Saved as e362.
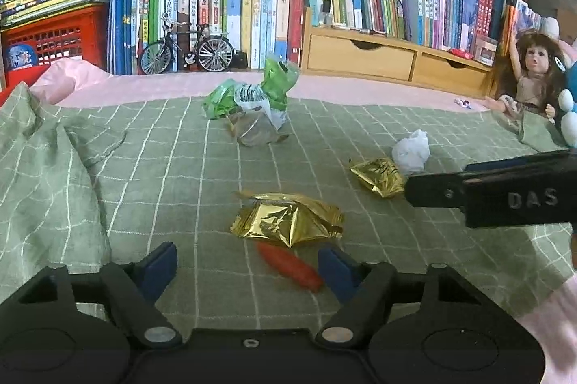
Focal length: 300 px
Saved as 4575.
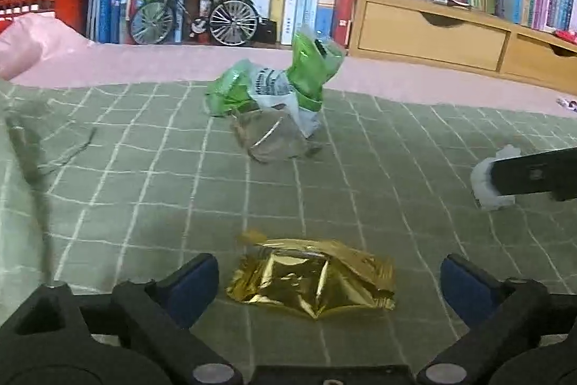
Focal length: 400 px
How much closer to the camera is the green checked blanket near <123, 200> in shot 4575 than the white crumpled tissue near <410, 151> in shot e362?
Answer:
5.8 centimeters
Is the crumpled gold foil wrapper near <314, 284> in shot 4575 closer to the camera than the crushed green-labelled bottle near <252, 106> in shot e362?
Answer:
Yes
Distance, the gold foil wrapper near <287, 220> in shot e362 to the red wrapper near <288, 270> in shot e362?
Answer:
Roughly 3.1 centimeters
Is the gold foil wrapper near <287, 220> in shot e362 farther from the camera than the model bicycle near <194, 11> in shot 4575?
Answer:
No
